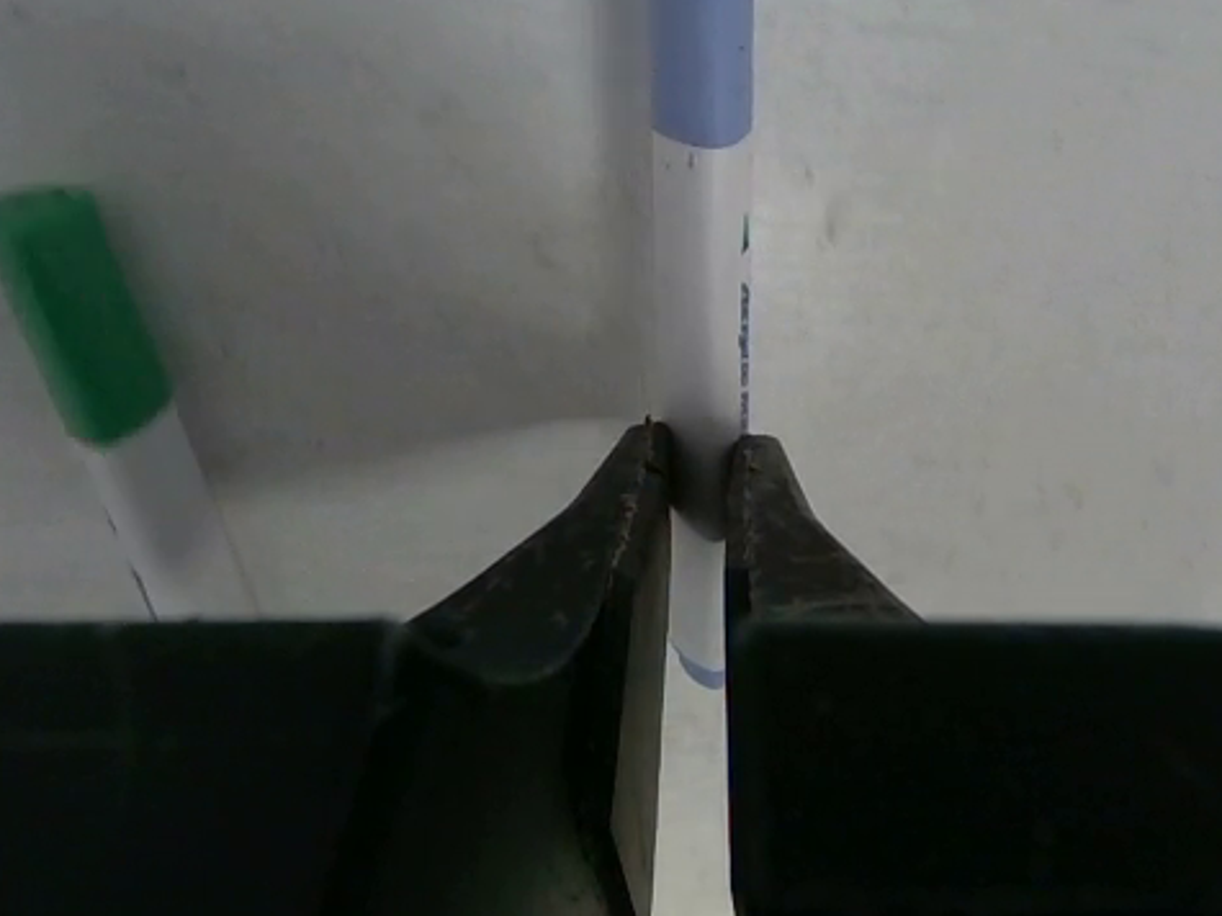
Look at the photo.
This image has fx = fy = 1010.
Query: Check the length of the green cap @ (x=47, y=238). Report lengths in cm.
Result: 3.1 cm.
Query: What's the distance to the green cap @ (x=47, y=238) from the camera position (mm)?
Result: Estimated at 114 mm.
